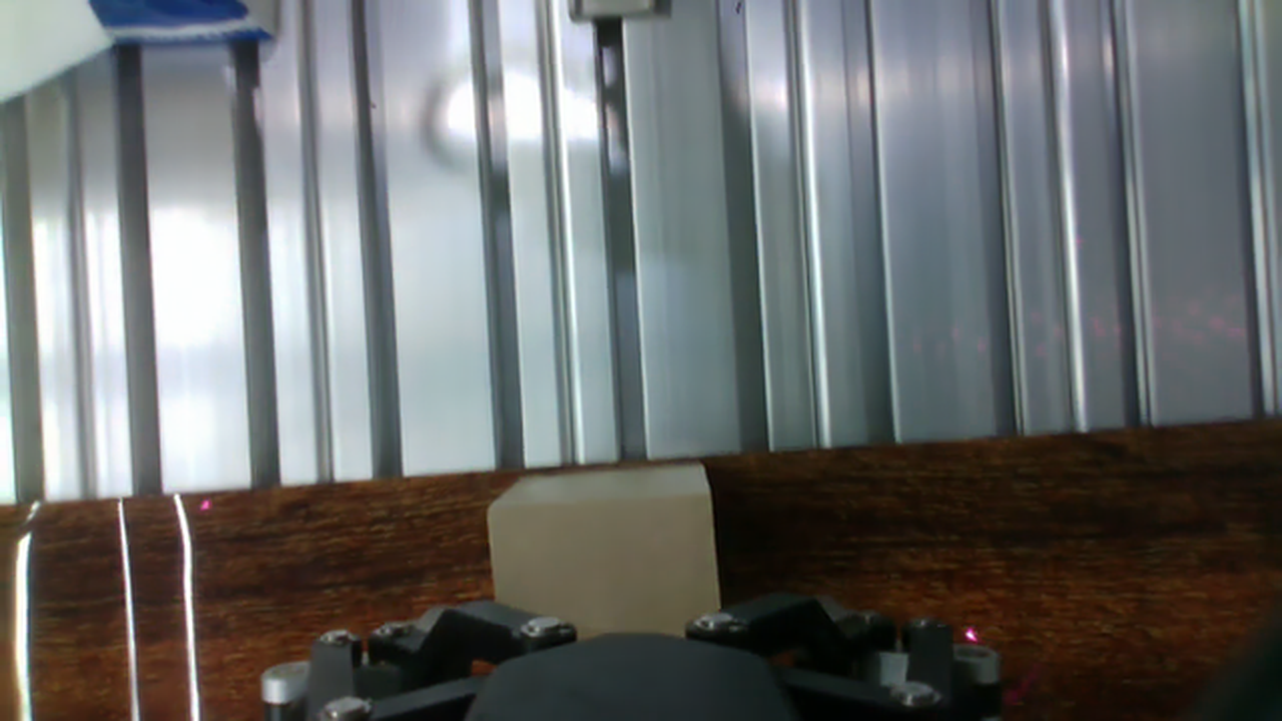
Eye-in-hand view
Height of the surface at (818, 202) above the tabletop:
0.0 centimetres.
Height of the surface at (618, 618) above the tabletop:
5.9 centimetres.
